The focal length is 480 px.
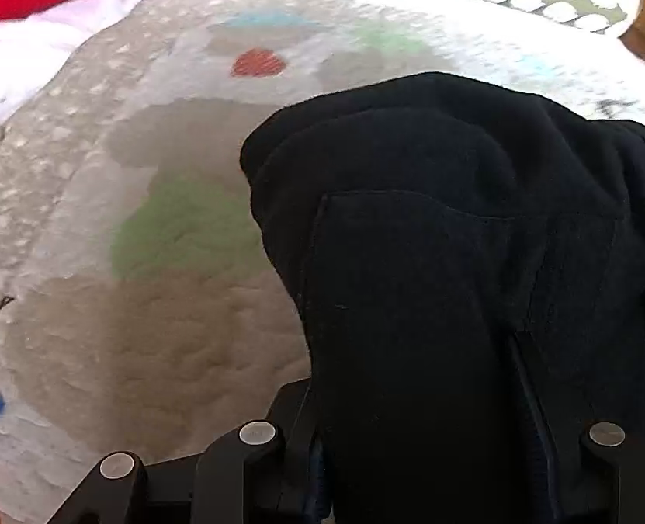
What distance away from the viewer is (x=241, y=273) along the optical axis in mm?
250

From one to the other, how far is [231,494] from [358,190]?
7.1 centimetres

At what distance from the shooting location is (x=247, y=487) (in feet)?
0.231

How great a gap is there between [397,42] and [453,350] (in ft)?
1.345

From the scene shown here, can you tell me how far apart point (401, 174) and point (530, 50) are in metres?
0.469

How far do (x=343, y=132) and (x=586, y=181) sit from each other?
2.85 inches

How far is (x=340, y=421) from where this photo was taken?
8.6 cm

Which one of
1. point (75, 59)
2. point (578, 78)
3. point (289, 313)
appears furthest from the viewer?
point (578, 78)

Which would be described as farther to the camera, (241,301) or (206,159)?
(206,159)

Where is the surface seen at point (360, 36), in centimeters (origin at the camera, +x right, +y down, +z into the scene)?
(3.0, -21.8, 43.0)

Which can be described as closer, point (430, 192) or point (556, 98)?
point (430, 192)

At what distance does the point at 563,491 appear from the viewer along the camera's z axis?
0.210 feet

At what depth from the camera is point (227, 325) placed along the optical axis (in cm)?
22.9

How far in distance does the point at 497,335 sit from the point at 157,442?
0.155 meters

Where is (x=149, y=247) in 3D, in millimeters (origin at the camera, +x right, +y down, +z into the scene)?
(-98, -7, 258)

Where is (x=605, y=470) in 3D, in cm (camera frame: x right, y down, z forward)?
(4.5, 3.6, 6.4)

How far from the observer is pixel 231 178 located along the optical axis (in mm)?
298

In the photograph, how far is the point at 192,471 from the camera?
0.079m

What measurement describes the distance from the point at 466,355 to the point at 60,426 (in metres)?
0.186

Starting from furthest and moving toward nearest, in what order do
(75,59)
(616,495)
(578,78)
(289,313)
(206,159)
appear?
(578,78) > (75,59) > (206,159) > (289,313) > (616,495)

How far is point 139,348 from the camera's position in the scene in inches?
8.54

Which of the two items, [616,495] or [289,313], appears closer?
[616,495]

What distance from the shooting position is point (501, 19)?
1.715ft
